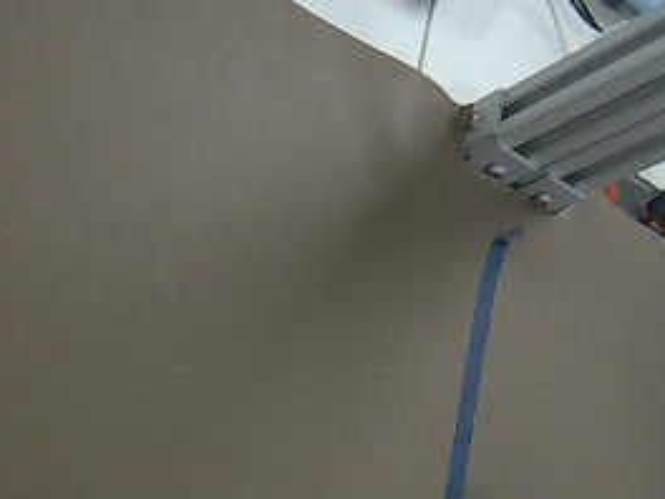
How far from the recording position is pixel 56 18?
46.5 cm

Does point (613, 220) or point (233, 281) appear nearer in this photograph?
point (233, 281)

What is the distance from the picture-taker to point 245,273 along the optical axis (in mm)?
484

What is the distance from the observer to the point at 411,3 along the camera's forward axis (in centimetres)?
74.4

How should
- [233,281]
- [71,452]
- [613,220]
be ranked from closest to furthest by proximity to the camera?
1. [71,452]
2. [233,281]
3. [613,220]

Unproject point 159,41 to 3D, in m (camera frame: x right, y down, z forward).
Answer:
(-0.071, -0.085, 0.491)

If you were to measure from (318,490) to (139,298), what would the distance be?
0.108 metres

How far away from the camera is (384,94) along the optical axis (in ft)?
1.835

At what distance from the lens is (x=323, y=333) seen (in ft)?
1.637

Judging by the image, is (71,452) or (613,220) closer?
(71,452)

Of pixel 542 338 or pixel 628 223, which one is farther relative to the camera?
pixel 628 223

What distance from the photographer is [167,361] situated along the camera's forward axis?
1.474ft

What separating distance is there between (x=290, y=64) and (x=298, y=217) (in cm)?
7.2

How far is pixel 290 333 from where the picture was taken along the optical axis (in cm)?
48.9

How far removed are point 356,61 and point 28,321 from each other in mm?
212

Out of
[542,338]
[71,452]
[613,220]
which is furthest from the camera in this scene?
[613,220]

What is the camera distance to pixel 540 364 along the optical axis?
573 mm

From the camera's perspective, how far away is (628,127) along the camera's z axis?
0.533m

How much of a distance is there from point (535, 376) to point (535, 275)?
0.052 meters

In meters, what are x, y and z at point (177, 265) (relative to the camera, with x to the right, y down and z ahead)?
(-0.062, 0.006, 0.465)

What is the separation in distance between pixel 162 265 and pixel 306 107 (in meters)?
0.111

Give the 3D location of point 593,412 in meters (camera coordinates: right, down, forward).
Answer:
(0.130, 0.081, 0.587)

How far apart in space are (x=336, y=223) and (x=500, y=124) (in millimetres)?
98
